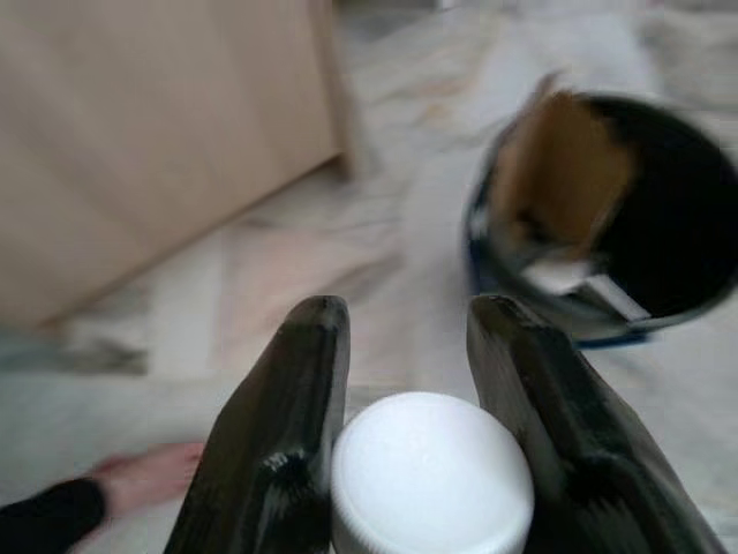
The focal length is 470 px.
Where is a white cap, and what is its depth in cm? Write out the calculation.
Location: (432, 472)
Opposite edges: (333, 473), (529, 473)
Size in pixels = 529 - 333 = 196 px
Actual size: about 2.7 cm
Distance from the camera = focal length * actual size / size in pixels = 470 * 2.7 / 196 = 6.5 cm
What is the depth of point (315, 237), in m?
0.826
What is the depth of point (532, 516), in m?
0.060
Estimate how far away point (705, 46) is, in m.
0.954
